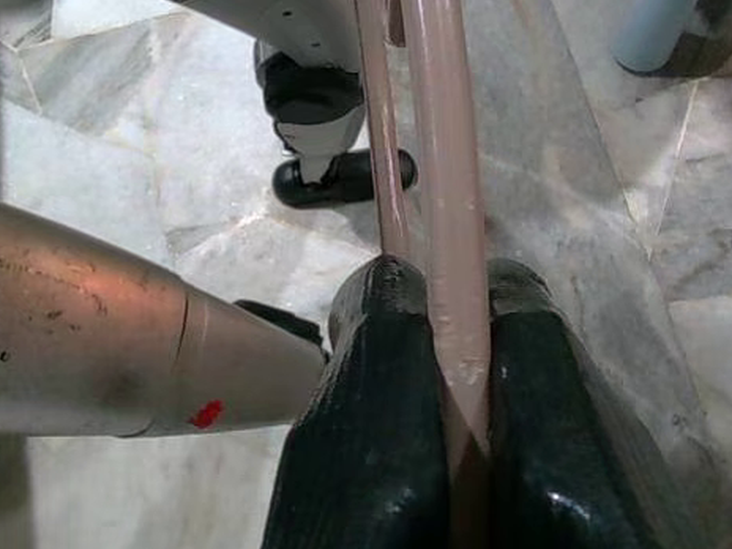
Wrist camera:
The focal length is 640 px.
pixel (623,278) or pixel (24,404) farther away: Pixel (623,278).
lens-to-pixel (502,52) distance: 86.0 centimetres.
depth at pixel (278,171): 83.2 centimetres.
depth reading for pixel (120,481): 82.5 centimetres.
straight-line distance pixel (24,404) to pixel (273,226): 59.2 centimetres.
